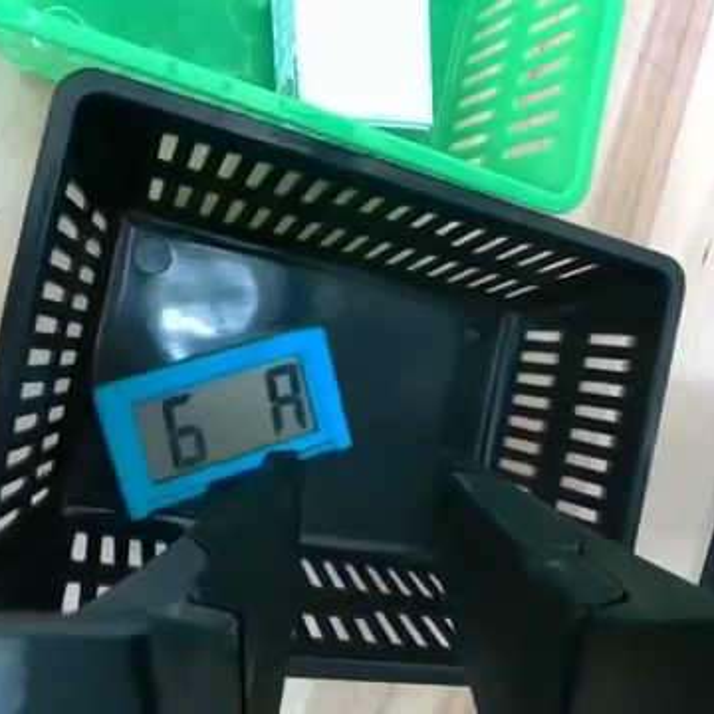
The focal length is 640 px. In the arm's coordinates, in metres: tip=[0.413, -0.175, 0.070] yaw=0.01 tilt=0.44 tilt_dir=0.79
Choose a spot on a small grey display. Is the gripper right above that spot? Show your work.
Small grey display: pixel (223, 421)
Spot straight below the gripper: (271, 423)
Gap right in the picture ≈ -0.013 m
Gap up in the picture ≈ 0.001 m
Picture right, in the arm's axes = (cos(yaw), sin(yaw)) = (cos(0.01), sin(0.01)) = (1.000, 0.010)
Picture up, in the arm's axes = (-sin(yaw), cos(yaw)) = (-0.010, 1.000)
Move = gap right * picture right + gap up * picture up = -0.013 * (1.000, 0.010) + 0.001 * (-0.010, 1.000) = (-0.013, 0.001) m
New position = tip + move = (0.413, -0.175) + (-0.013, 0.001) = (0.400, -0.174) m
Distance to move = sqrt((-0.013)^2 + 0.001^2) = 0.013 m
Lined up (within 0.02 m)? 0.013 < 0.02, so yes
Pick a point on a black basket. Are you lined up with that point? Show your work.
Black basket: pixel (556, 397)
Spot straight below the gripper: (271, 423)
Gap right in the picture ≈ 0.084 m
Gap up in the picture ≈ 0.005 m
Picture right, in the arm's axes = (cos(yaw), sin(yaw)) = (cos(0.01), sin(0.01)) = (1.000, 0.010)
Picture up, in the arm's axes = (-sin(yaw), cos(yaw)) = (-0.010, 1.000)
Move = gap right * picture right + gap up * picture up = 0.084 * (1.000, 0.010) + 0.005 * (-0.010, 1.000) = (0.084, 0.006) m
New position = tip + move = (0.413, -0.175) + (0.084, 0.006) = (0.497, -0.169) m
Distance to move = sqrt(0.084^2 + 0.006^2) = 0.084 m
Lined up (within 0.02 m)? 0.084 >= 0.02, so no
